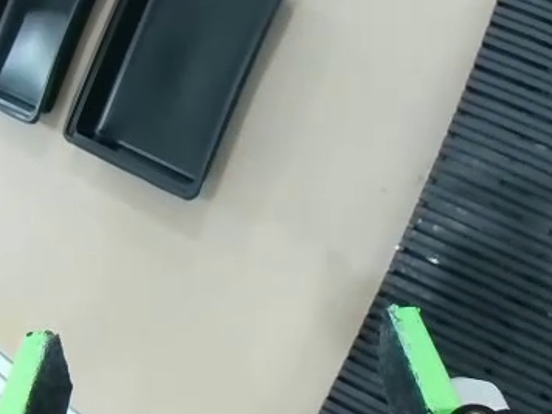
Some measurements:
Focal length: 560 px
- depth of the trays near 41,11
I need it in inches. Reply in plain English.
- That's 19.1 inches.
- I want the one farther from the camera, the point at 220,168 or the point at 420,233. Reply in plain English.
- Probably the point at 220,168.
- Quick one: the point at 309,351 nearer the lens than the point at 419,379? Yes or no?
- no
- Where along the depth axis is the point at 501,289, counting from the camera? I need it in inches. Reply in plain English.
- I'd estimate 13.1 inches.
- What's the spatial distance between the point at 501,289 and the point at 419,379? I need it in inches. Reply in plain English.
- Just about 9.8 inches.
